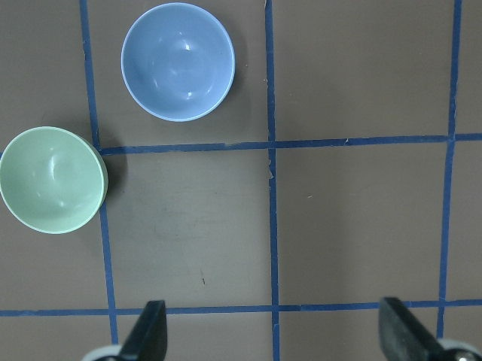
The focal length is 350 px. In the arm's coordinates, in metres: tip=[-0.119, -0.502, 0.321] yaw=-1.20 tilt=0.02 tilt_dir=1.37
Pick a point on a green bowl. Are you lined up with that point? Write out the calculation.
Green bowl: pixel (51, 179)
Spot straight below the gripper: (257, 198)
Offset right in the picture ≈ -0.281 m
Offset up in the picture ≈ 0.035 m
Picture right, in the arm's axes = (cos(yaw), sin(yaw)) = (cos(-1.20), sin(-1.20)) = (0.362, -0.932)
Picture up, in the arm's axes = (-sin(yaw), cos(yaw)) = (0.932, 0.362)
Move = offset right × picture right + offset up × picture up = -0.281 × (0.362, -0.932) + 0.035 × (0.932, 0.362) = (-0.069, 0.275) m
Goal = tip + move = (-0.119, -0.502) + (-0.069, 0.275) = (-0.188, -0.227) m
Length of the move = √((-0.069)² + 0.275²) = 0.284 m
Lined up (within 0.02 m)? 0.284 ≥ 0.02, so no
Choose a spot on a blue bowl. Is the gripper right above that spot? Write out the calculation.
Blue bowl: pixel (178, 61)
Spot straight below the gripper: (257, 198)
Offset right in the picture ≈ -0.099 m
Offset up in the picture ≈ 0.185 m
Picture right, in the arm's axes = (cos(yaw), sin(yaw)) = (cos(-1.20), sin(-1.20)) = (0.362, -0.932)
Picture up, in the arm's axes = (-sin(yaw), cos(yaw)) = (0.932, 0.362)
Move = offset right × picture right + offset up × picture up = -0.099 × (0.362, -0.932) + 0.185 × (0.932, 0.362) = (0.137, 0.159) m
Goal = tip + move = (-0.119, -0.502) + (0.137, 0.159) = (0.018, -0.343) m
Length of the move = √(0.137² + 0.159²) = 0.210 m
Lined up (within 0.02 m)? 0.210 ≥ 0.02, so no
